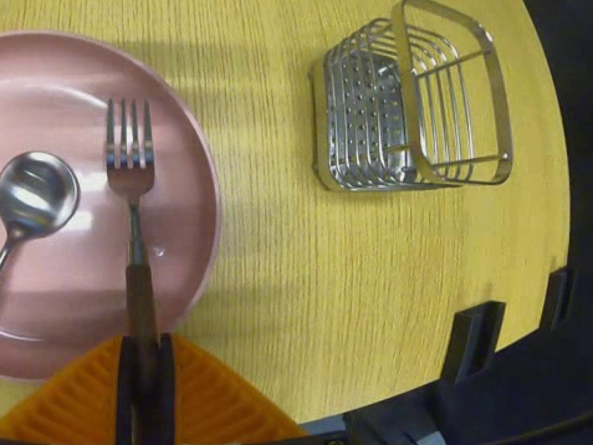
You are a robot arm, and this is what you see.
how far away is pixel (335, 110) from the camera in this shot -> 8.9 inches
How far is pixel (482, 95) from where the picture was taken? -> 13.5 inches
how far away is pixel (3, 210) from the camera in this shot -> 6.4 inches
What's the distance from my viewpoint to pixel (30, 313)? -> 6.8 inches
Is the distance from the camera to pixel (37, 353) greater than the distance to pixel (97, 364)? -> Yes
